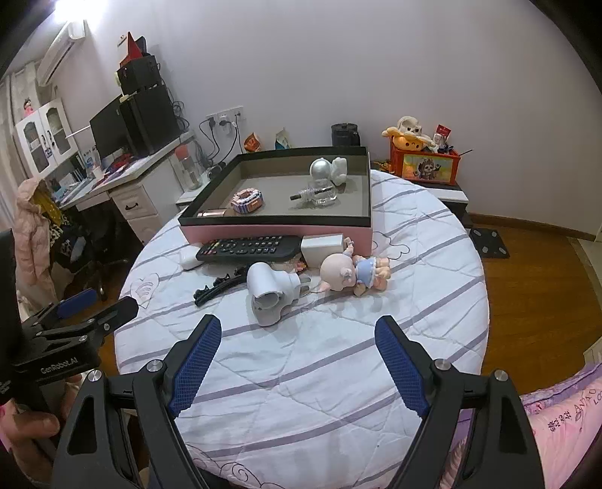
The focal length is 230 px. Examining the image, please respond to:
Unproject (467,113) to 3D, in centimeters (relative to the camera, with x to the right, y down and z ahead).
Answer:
(89.5, -75.5, 78.8)

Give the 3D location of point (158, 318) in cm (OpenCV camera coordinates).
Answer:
(-18.3, 8.0, 26.3)

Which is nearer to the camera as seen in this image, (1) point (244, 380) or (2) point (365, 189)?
(1) point (244, 380)

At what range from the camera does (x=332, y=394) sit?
0.577 ft

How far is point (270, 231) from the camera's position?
0.288 metres

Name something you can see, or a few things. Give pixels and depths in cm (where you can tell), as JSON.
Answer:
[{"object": "pig doll", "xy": [347, 274], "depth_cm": 23.0}, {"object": "black remote", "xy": [251, 248], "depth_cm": 28.0}, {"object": "red toy box", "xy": [426, 164], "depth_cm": 87.2}, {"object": "white plug", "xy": [269, 294], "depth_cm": 22.5}, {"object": "pink bedspread", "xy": [564, 413]}, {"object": "glass bottle", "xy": [318, 195]}]

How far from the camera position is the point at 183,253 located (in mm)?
322

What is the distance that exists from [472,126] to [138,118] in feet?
5.720

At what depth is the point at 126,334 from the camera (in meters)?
0.251

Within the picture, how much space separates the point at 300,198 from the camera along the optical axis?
37.1 centimetres

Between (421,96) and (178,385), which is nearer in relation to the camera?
(178,385)

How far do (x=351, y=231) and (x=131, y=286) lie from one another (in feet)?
1.144

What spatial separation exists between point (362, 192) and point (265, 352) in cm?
30.1

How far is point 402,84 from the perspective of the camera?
0.807 meters

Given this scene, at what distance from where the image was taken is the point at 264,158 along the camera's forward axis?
0.462 metres

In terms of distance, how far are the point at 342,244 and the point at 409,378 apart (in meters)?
0.192

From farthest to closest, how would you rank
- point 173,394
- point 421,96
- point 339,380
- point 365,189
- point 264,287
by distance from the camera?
point 421,96 → point 365,189 → point 264,287 → point 339,380 → point 173,394

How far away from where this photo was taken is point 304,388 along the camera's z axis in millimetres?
184
